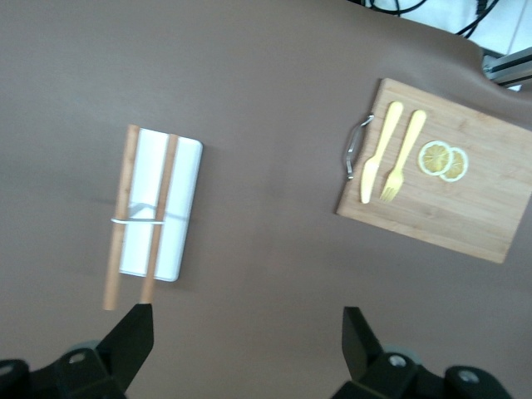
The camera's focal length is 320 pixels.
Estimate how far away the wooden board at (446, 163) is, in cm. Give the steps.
Physical span ≈ 24.2 cm
Endpoints: (421, 240), (466, 107)
Span in the image = √((466 - 421)² + (240 - 107)²) = 140 px
Depth = focal length × physical span / span in the image = 320 × 24.2 / 140 = 55.3 cm
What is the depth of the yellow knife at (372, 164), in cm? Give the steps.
Physical span ≈ 17.0 cm
Endpoints: (360, 199), (396, 101)
Span in the image = √((396 - 360)² + (199 - 101)²) = 104 px
Depth = focal length × physical span / span in the image = 320 × 17.0 / 104 = 52.3 cm
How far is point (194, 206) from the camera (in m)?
0.537
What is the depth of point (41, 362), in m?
0.550
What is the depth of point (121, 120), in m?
0.506
